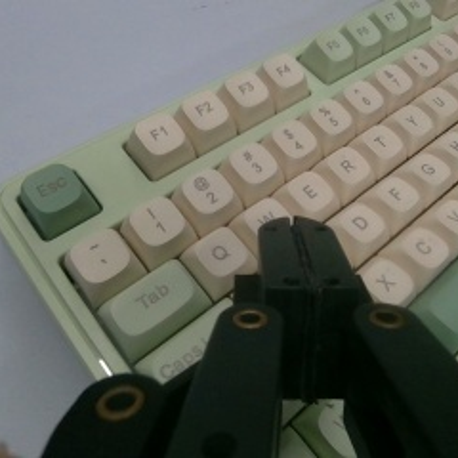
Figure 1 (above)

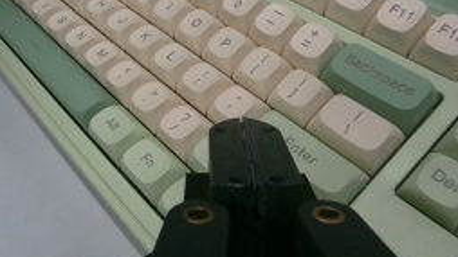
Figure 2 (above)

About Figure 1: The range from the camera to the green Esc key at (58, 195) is 12.2 centimeters.
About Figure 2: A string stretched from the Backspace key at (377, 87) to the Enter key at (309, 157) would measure 3.4 centimeters.
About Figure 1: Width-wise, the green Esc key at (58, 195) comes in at 1.9 centimeters.
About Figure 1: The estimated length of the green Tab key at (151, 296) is 2.6 centimeters.
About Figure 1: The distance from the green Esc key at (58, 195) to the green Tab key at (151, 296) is 4.2 centimeters.
